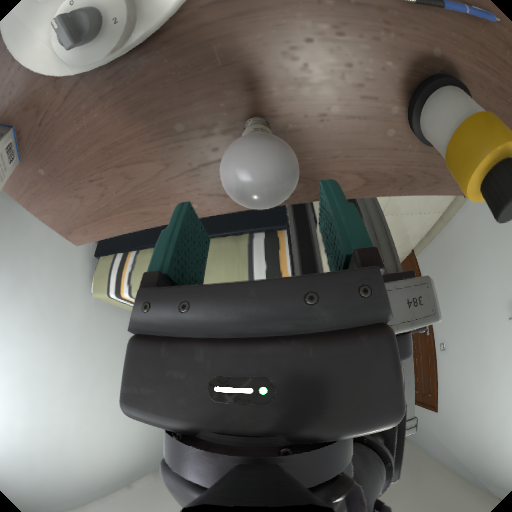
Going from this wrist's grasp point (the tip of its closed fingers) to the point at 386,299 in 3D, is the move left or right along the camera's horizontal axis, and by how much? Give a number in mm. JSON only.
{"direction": "right", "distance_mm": 40}

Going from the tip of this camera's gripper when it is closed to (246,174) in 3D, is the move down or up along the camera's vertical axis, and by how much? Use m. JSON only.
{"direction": "up", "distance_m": 0.023}

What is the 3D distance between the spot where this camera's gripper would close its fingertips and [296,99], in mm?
125

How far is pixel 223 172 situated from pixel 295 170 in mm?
49

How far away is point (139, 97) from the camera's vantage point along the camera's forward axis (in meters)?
0.135

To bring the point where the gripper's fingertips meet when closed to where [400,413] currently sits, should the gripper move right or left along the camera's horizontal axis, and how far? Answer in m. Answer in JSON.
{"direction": "right", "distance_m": 0.038}

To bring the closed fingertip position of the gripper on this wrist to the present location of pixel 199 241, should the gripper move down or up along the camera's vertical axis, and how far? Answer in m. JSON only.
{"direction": "down", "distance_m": 0.018}

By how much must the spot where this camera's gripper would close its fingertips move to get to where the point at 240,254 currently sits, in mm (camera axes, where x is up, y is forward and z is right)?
(-19, 1068, -90)

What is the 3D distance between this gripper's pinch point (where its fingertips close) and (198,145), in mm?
132

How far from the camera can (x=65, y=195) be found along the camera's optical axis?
0.749 feet

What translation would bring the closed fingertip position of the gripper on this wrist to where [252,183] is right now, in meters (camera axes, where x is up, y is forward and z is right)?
(0.018, -0.003, -0.003)

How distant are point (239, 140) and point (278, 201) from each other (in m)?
0.050

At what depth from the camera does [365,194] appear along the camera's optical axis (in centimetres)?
27.1

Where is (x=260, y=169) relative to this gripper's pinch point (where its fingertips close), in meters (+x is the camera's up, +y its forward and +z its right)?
(0.026, -0.008, 0.001)

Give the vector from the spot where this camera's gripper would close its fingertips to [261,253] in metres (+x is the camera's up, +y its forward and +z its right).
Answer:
(-0.013, 1.046, 0.030)

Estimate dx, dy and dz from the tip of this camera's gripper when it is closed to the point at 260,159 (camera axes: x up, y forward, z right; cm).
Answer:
(3.2, -1.0, 0.1)

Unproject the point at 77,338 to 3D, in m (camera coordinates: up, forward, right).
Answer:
(-0.690, 1.203, -1.494)

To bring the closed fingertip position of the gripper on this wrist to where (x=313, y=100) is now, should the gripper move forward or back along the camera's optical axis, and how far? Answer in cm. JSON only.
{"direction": "forward", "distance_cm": 2.4}

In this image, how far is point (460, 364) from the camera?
3.603 ft

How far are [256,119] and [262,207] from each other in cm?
9.3
